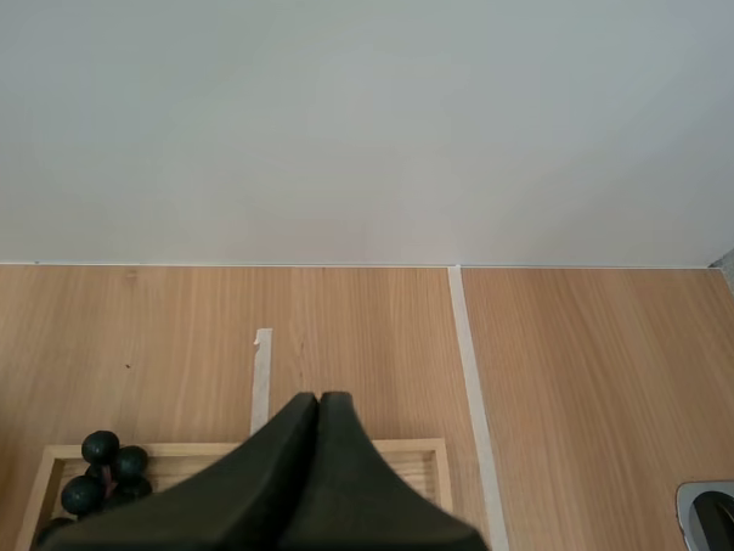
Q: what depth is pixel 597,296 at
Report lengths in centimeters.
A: 42.5
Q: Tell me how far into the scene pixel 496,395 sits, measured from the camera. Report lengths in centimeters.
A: 36.9
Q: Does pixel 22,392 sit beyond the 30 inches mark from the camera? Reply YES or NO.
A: NO.
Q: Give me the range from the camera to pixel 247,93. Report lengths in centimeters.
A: 25.8
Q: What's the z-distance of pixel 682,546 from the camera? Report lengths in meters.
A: 0.324
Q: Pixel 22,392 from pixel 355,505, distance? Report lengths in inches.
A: 14.8
